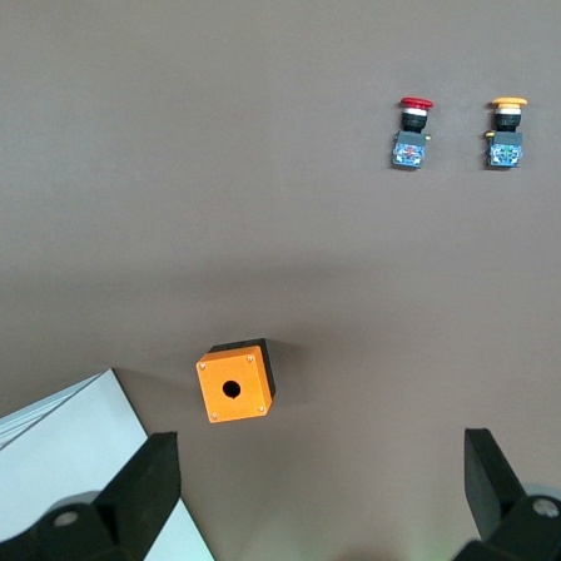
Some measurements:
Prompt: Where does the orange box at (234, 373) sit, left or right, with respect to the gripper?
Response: For the orange box at (234, 373), it's left.

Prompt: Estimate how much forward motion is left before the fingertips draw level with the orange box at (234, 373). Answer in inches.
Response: Still 15.6 inches.

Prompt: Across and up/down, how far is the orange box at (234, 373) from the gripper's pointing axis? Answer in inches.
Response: It's 4.9 inches left and 4.6 inches down in the gripper's frame.

